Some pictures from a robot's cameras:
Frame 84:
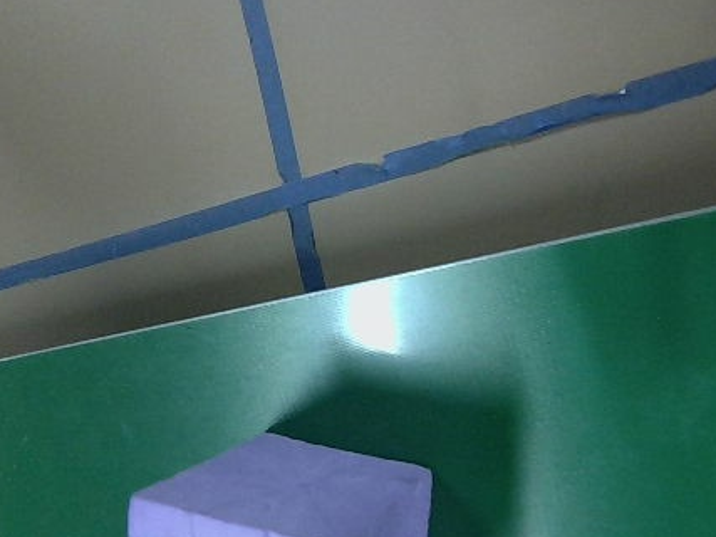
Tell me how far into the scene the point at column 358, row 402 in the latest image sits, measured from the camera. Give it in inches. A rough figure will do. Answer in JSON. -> {"answer_in": 9}
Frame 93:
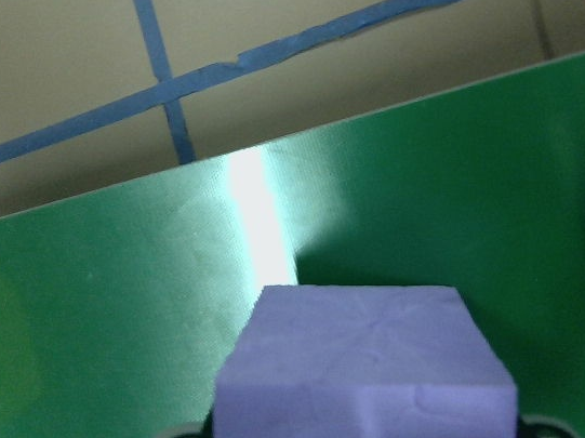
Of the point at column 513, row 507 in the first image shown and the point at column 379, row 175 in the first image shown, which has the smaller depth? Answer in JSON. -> {"answer": "point at column 513, row 507 in the first image shown"}
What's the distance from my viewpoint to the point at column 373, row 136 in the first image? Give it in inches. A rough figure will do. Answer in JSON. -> {"answer_in": 12}
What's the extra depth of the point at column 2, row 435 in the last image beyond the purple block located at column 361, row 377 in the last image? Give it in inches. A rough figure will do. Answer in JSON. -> {"answer_in": 5}
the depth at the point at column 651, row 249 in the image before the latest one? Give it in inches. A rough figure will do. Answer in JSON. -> {"answer_in": 7}
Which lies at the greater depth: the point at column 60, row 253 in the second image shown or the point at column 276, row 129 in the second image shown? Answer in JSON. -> {"answer": "point at column 276, row 129 in the second image shown"}
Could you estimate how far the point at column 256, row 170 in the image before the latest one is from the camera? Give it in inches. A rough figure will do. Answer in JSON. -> {"answer_in": 13}
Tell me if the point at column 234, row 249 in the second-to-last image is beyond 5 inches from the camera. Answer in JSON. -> {"answer": true}
